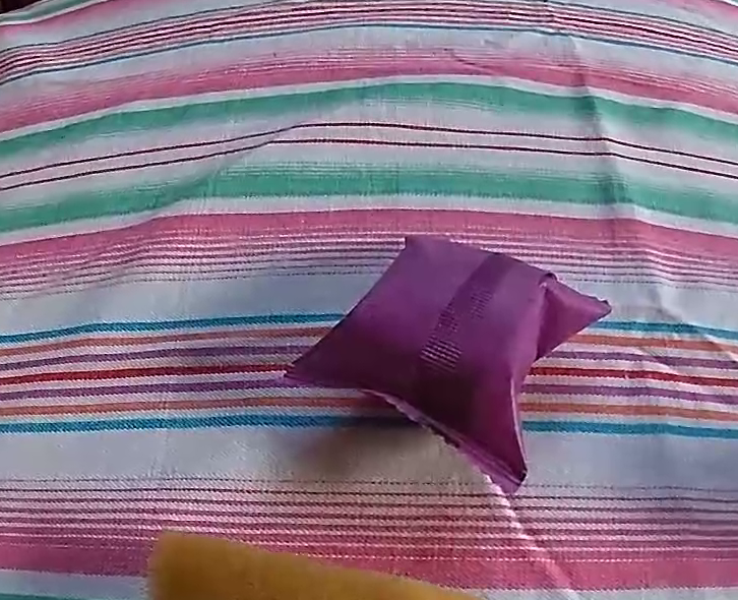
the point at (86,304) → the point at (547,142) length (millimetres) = 157
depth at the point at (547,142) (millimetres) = 206
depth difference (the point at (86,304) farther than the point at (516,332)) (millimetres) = 45
